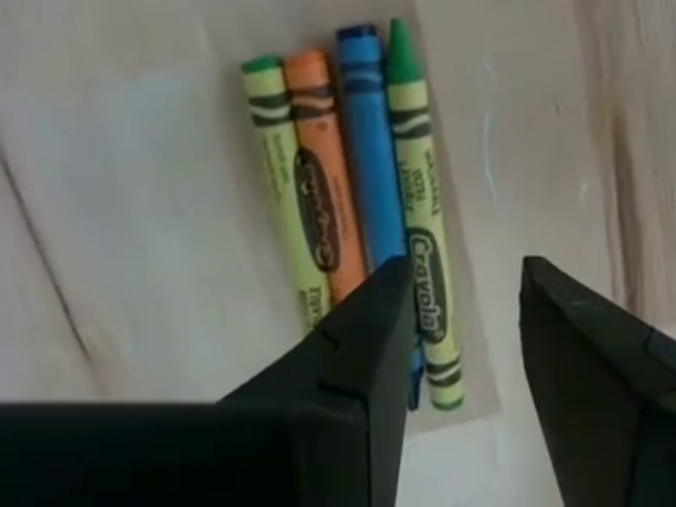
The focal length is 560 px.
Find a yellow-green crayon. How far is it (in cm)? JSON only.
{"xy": [411, 112], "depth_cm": 11.6}
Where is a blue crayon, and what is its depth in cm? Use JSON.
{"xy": [371, 156], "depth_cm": 11.7}
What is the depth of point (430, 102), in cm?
12.2
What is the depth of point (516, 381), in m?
0.143
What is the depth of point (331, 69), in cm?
11.8
